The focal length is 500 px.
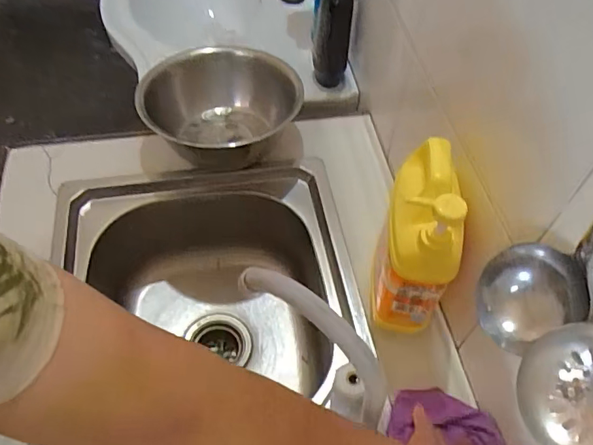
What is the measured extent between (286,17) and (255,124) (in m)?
0.436

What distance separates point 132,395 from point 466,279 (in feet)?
1.523

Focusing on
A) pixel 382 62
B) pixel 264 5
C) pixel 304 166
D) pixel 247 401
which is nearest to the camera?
pixel 247 401

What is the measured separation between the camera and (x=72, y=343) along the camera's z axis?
270 mm

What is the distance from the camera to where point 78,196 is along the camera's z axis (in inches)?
29.11

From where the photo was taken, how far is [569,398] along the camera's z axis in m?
0.370

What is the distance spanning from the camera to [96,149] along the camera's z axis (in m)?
0.812

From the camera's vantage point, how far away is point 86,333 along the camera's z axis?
27.5 cm

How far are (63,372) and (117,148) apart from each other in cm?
59.9

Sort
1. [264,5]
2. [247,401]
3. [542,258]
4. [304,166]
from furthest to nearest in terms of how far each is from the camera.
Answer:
[264,5], [304,166], [542,258], [247,401]

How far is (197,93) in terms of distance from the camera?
2.829 feet

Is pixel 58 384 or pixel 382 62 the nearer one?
pixel 58 384

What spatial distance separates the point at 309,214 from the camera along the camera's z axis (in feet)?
2.548

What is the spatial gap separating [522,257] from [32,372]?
1.166ft

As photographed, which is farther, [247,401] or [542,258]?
[542,258]

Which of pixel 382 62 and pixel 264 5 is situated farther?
pixel 264 5

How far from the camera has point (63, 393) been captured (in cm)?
26.7

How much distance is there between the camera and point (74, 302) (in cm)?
27.8

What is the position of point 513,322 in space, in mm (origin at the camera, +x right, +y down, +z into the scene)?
(177, 82, 411)

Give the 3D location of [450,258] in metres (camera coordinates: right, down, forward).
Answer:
(0.151, 0.036, 0.495)

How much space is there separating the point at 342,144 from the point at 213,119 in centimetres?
22.6

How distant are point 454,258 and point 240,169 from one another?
1.286ft

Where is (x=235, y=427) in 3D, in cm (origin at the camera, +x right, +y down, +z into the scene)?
(-3.8, 12.7, 31.2)
